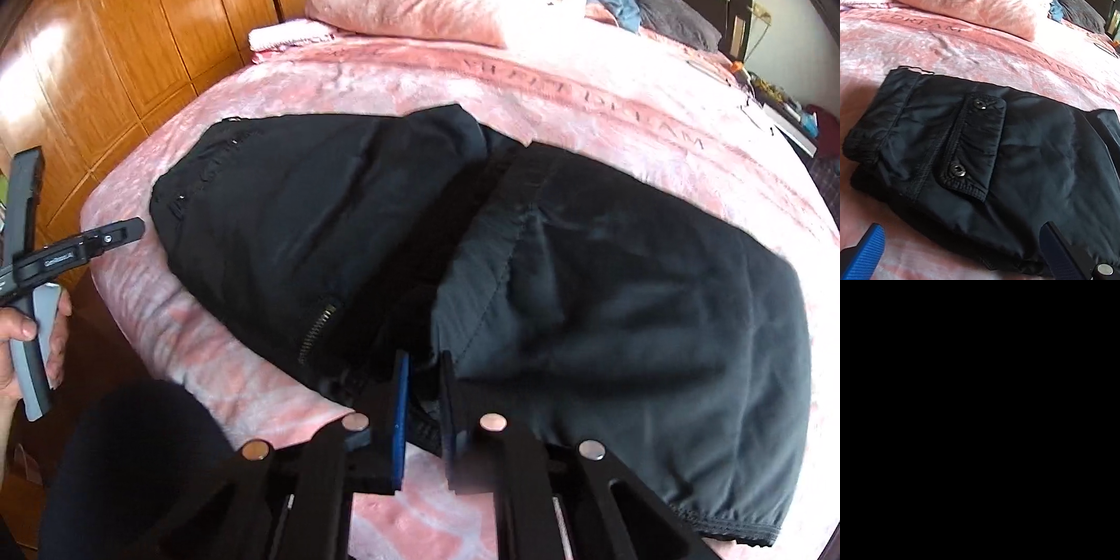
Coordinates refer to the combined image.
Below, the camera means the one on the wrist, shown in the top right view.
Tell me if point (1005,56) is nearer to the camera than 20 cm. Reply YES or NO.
NO
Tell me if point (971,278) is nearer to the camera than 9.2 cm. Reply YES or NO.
NO
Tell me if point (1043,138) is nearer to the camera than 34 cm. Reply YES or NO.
YES
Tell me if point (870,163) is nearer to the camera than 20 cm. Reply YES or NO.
YES
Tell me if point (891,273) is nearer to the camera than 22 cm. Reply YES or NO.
YES
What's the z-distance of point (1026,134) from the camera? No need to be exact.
22 cm
